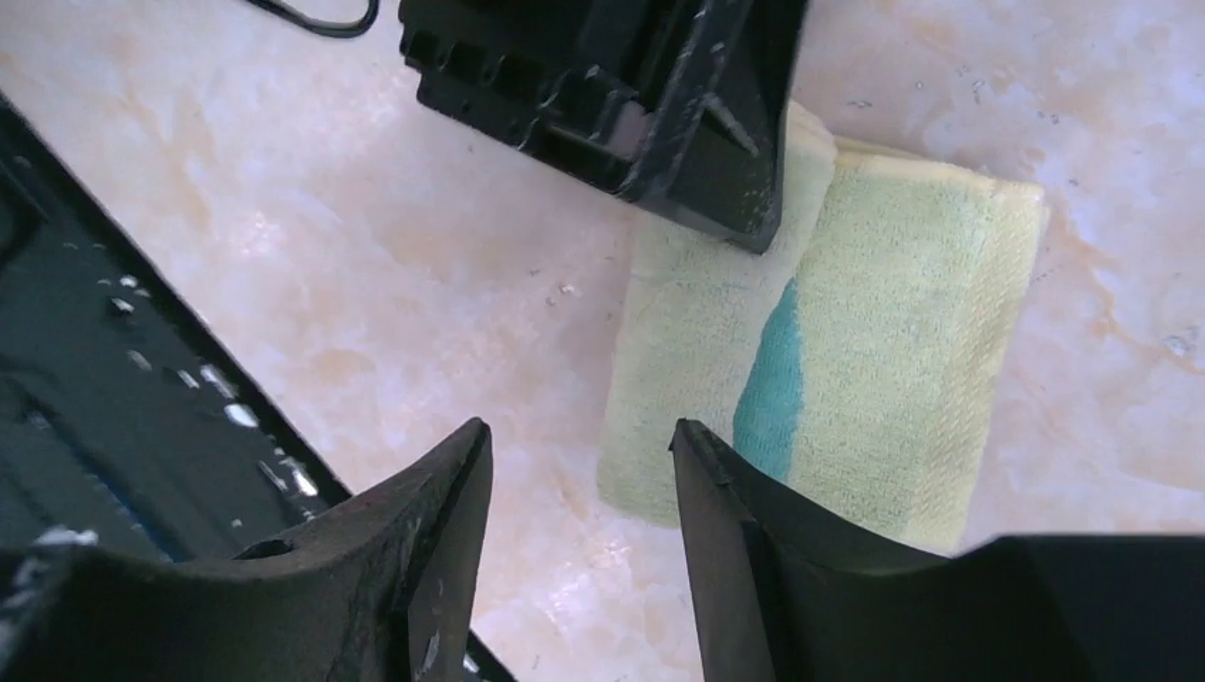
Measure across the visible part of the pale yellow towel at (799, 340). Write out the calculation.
True span ≈ 12.4 cm
Opposite edges: (629, 294), (990, 392)
Apparent span = sqrt((990 - 629)^2 + (392 - 294)^2) = 374 px
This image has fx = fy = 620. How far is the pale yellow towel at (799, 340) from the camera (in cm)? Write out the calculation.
Depth = focal length * true span / apparent span = 620 * 12.4 / 374 = 20.6 cm
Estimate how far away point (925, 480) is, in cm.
20.7
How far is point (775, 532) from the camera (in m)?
0.08
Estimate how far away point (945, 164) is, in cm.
19.5
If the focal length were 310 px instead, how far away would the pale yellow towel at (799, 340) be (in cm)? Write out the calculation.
Depth = focal length * true span / apparent span = 310 * 12.4 / 374 = 10.3 cm
